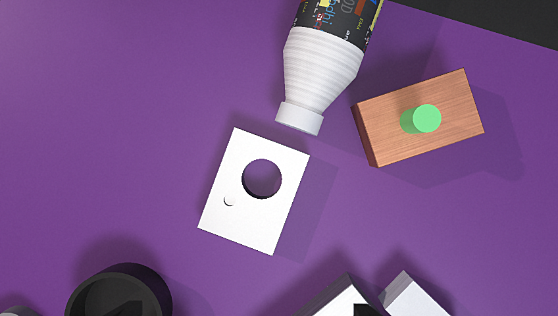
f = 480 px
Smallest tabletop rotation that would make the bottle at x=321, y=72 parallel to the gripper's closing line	70°
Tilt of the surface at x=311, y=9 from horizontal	39°
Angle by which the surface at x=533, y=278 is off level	0°
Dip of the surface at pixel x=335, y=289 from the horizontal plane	90°
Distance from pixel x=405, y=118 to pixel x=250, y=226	12.4 cm
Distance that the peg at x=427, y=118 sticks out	3.3 cm
